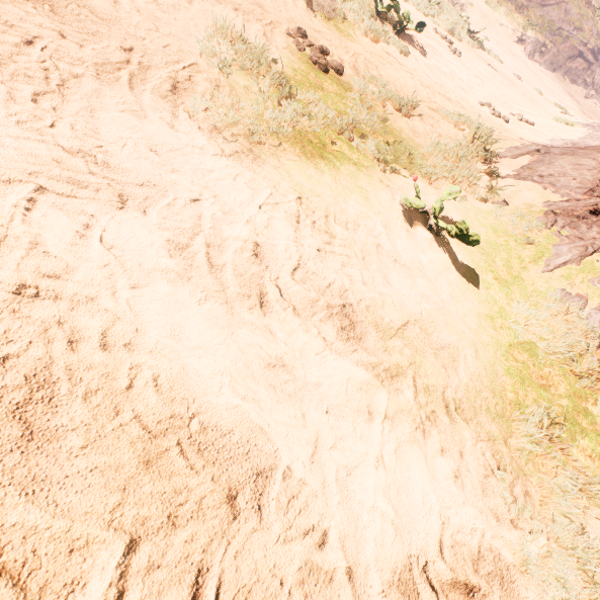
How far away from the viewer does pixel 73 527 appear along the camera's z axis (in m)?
0.91

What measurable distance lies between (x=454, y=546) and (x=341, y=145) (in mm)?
2878

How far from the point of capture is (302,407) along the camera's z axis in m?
1.42

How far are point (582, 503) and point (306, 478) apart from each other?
165 centimetres

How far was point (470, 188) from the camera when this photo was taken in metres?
3.28

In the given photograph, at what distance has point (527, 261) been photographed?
302 centimetres

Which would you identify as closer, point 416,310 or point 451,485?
point 451,485

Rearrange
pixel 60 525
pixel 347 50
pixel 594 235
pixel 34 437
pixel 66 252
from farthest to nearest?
pixel 347 50 > pixel 594 235 > pixel 66 252 > pixel 34 437 > pixel 60 525

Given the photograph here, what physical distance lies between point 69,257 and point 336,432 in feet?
4.32

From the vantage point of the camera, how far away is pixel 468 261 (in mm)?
2757

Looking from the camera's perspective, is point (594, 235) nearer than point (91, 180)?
No

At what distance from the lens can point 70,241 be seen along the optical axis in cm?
135

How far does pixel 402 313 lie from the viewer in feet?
6.60

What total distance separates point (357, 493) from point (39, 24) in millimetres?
3125

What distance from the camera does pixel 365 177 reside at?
2772mm

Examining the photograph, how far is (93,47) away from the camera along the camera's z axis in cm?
211

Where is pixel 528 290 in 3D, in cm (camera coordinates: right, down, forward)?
(206, -8, 286)

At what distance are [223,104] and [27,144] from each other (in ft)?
4.32

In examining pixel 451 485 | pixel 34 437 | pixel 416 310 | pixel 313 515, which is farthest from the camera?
pixel 416 310

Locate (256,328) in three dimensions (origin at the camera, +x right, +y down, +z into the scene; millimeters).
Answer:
(-198, 129, 1506)

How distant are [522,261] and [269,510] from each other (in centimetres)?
309

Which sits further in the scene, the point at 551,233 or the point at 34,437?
the point at 551,233

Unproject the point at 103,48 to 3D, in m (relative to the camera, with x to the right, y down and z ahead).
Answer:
(-1.30, -1.67, 2.16)
